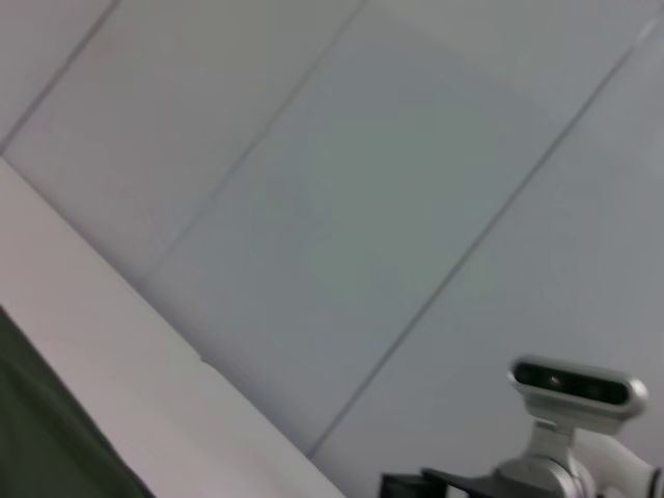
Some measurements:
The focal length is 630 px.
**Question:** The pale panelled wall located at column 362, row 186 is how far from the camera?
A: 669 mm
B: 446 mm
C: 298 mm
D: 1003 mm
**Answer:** D: 1003 mm

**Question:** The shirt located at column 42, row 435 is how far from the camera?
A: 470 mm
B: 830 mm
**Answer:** A: 470 mm

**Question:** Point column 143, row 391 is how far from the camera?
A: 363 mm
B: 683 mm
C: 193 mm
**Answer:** B: 683 mm

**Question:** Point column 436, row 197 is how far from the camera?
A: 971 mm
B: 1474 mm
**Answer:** A: 971 mm

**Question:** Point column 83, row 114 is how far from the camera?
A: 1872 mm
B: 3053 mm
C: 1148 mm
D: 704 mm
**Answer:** C: 1148 mm

